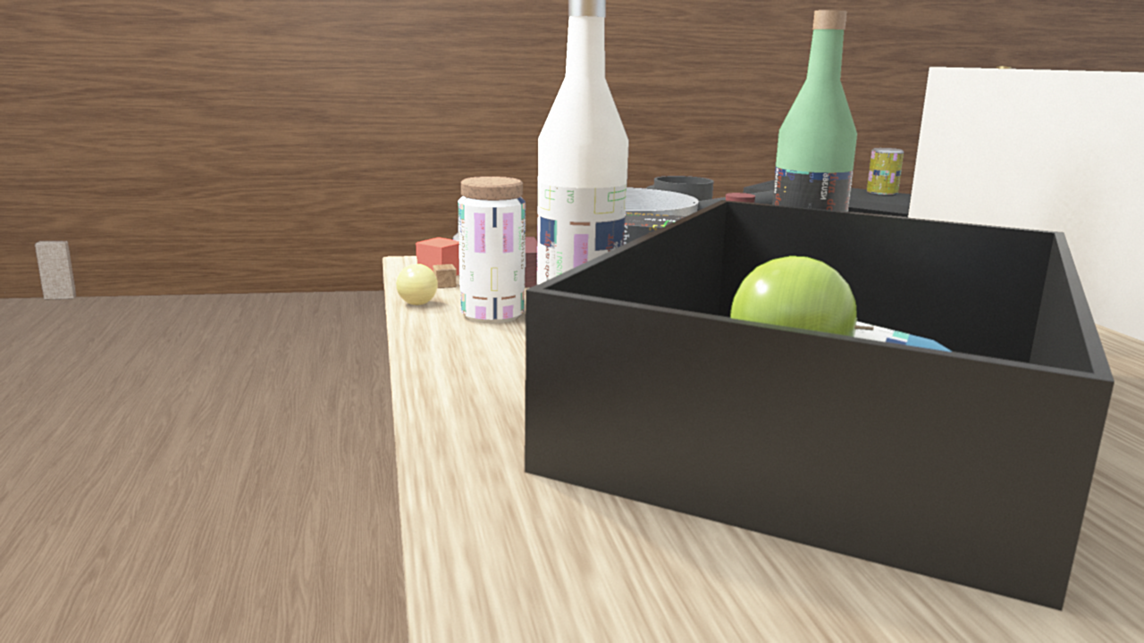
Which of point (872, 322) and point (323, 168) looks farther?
point (323, 168)

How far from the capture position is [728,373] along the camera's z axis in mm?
458

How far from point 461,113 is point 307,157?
0.67 m

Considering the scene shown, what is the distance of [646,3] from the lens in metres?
3.58

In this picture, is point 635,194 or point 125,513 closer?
point 635,194

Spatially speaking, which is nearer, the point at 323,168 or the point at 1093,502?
the point at 1093,502

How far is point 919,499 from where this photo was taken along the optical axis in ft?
1.41

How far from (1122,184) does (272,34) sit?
3.21 m

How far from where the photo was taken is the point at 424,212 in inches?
145.21

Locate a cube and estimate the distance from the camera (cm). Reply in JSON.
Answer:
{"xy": [445, 276], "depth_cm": 95.2}

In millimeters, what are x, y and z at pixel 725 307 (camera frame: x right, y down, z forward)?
(157, -14, 865)

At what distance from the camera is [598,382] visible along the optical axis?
0.50m

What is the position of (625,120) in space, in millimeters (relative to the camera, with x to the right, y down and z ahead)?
(233, -883, 3712)

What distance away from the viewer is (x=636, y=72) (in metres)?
3.66

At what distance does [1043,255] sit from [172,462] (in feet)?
6.77

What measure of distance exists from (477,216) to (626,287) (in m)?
0.23

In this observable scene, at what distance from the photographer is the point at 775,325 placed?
0.45 metres

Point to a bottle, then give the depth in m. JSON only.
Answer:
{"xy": [582, 155], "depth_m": 0.688}

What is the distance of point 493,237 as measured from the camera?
80.3cm
